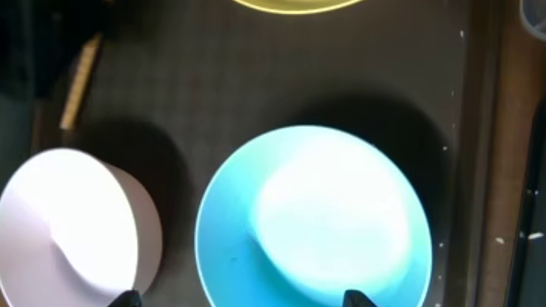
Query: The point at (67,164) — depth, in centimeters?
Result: It's 31.2 centimeters away.
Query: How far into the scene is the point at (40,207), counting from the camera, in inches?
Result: Maybe 13.2 inches.
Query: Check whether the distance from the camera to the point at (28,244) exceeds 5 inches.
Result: Yes
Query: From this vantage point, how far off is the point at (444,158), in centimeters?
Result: Somewhere near 27.1 centimeters.
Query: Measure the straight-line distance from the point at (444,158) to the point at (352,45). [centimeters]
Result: It's about 8.1 centimeters.
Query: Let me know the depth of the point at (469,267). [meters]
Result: Somewhere near 0.263 meters.
